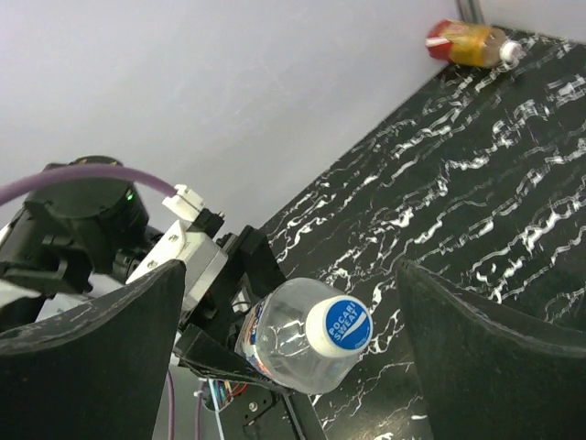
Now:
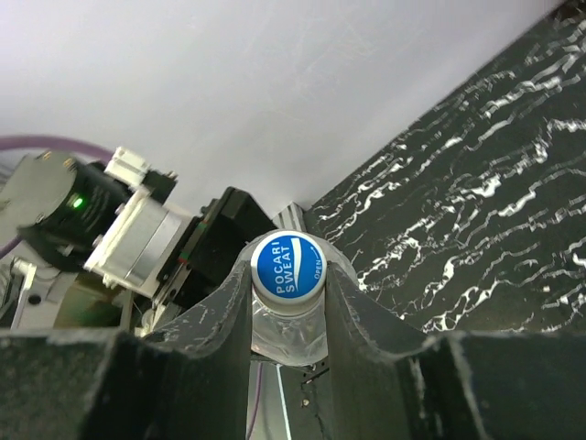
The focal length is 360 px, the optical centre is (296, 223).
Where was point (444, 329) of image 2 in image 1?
[378, 351]
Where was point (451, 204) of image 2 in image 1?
[374, 235]
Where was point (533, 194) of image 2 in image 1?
[440, 223]
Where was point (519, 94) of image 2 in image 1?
[420, 139]
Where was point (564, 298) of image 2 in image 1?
hidden
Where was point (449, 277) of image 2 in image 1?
[377, 302]
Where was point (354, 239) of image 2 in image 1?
[287, 273]
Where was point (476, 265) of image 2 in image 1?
[400, 289]
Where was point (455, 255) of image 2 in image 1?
[381, 281]
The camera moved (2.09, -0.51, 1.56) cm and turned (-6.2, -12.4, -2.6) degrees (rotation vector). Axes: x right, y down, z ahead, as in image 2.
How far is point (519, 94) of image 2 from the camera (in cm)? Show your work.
Match in image 1: (420, 139)
Lens distortion: small
Without the rotation = (420, 139) rotated by (6.2, 12.4, 2.6) degrees = (527, 93)
Disparity in x = 527 - 519 = 8 px, too small to triangulate
Estimated depth ~ 57.6 cm
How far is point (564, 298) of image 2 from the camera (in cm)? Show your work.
Match in image 1: hidden, so can't triangulate
Estimated depth ~ 40.6 cm
